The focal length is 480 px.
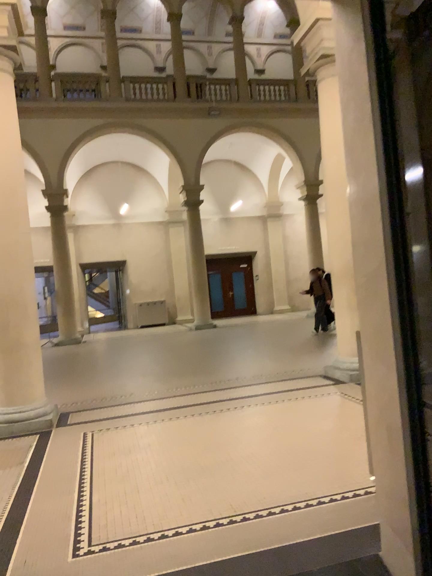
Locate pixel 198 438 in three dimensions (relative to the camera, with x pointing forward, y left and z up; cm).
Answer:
(418, 15, -137)

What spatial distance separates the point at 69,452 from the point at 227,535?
202cm

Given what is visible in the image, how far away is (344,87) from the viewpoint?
216 cm

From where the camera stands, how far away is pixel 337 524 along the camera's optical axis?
259 centimetres

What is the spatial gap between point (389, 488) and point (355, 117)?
1.79m

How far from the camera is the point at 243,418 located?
4.72m

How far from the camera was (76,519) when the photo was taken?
289cm

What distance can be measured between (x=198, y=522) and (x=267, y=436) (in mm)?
1464

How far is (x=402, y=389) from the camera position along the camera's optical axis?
1.59 m

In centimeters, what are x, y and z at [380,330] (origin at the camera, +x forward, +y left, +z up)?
(219, -75, -22)

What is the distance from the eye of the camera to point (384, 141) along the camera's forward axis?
1.48 metres

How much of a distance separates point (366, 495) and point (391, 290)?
6.03 ft

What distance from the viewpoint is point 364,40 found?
66.9 inches

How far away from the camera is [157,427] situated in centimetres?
464

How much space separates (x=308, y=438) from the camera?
155 inches

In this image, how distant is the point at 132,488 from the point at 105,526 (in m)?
0.49

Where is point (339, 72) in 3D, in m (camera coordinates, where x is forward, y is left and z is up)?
(2.21, -0.58, 0.97)

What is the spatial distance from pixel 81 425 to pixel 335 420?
8.30ft
